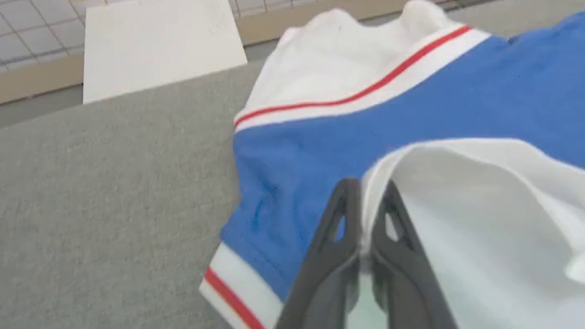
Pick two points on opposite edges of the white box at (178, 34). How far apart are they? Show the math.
Actual size ≈ 20.6 cm
Opposite edges: (84, 56), (235, 21)
Size in the image = √((235 − 84)² + (56 − 21)²) = 155 px
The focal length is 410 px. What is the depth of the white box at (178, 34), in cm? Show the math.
Distance from the camera = focal length × actual size / size in the image = 410 × 20.6 / 155 = 54.5 cm
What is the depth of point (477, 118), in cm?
20.8
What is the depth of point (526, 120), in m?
0.204
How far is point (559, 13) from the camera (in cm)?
27.6
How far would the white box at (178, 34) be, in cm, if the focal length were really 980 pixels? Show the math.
Distance from the camera = focal length × actual size / size in the image = 980 × 20.6 / 155 = 130.2 cm
